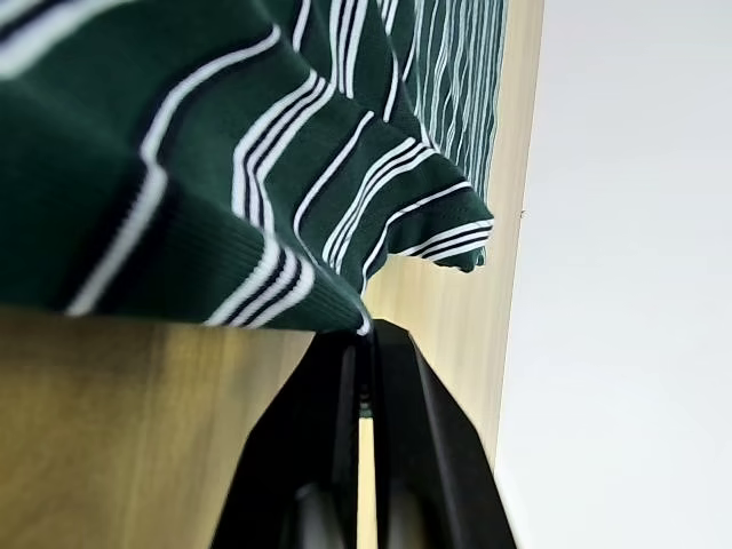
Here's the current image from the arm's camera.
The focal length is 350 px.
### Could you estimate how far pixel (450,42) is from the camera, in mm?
194

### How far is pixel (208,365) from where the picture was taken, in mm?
82

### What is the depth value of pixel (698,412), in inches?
22.2

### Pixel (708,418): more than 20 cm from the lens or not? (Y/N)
Y

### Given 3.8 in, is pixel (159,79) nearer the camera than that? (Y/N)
Y

